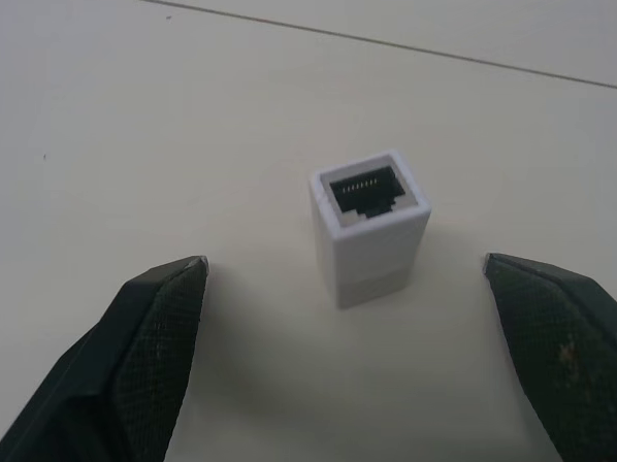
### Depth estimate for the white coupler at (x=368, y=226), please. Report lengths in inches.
3.2 inches

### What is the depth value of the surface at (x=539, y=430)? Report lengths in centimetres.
8.9 centimetres

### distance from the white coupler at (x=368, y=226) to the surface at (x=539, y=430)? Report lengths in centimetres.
6.0 centimetres

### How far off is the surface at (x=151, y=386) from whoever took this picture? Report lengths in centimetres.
6.6 centimetres

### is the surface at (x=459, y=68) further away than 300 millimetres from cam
no

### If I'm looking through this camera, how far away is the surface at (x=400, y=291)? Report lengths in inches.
4.2 inches

